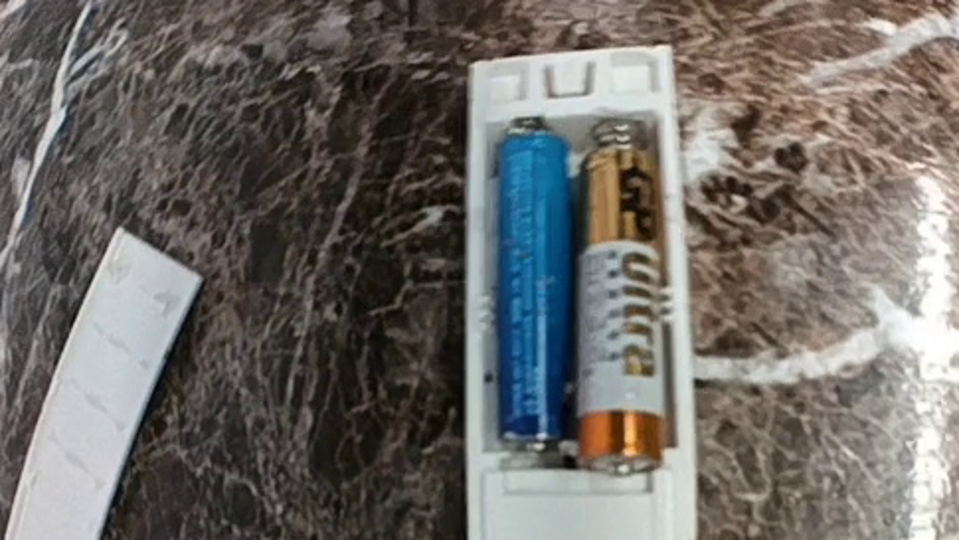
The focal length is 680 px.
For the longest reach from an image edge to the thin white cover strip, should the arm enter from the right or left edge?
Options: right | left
right
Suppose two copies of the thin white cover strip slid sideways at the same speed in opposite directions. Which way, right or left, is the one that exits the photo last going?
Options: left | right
right
